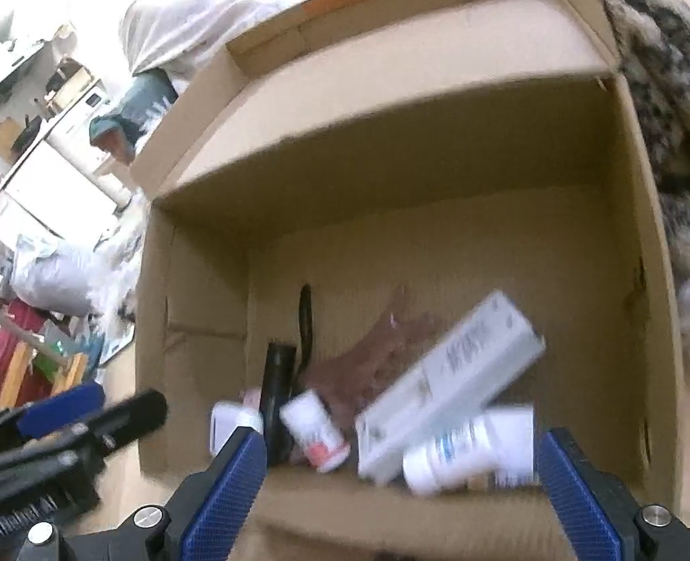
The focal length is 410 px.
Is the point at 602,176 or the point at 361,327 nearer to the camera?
the point at 602,176

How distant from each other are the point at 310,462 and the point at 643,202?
23.4cm

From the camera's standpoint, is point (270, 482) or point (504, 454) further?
point (270, 482)

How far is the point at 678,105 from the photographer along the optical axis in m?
0.168

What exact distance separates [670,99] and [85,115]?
10.498 ft

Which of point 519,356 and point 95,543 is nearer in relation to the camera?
point 95,543

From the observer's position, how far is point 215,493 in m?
0.081

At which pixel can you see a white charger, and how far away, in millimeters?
[447,383], 196 millimeters

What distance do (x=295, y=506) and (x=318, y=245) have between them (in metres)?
0.183

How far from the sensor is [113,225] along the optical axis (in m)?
2.406

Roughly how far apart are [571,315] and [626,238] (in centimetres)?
5.6

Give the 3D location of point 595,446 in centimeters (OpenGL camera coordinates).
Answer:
(13.0, -8.6, -17.5)

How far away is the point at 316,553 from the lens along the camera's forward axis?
22.0 cm

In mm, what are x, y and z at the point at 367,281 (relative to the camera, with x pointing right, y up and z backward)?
(15, 0, -274)

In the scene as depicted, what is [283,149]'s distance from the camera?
0.204 meters

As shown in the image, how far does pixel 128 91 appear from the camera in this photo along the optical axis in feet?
1.700

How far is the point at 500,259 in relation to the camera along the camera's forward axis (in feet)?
0.756

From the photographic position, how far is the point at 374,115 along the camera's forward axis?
17.5 centimetres

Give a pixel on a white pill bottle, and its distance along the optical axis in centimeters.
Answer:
[313, 430], 24.1 centimeters

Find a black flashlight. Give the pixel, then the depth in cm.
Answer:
(279, 383), 26.5 cm

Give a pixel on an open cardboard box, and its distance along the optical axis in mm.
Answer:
(655, 289), 115 mm
